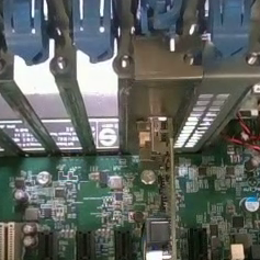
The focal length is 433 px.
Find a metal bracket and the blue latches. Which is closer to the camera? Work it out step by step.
Metal bracket: at (150, 131), depth ≈ 19.1 cm
Blue latches: at (25, 25), depth ≈ 12.3 cm
Depths: 12.3 < 19.1
Closer to the camera: blue latches
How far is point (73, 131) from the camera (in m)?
0.203
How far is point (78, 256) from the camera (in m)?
0.237
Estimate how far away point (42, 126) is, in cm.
19.3
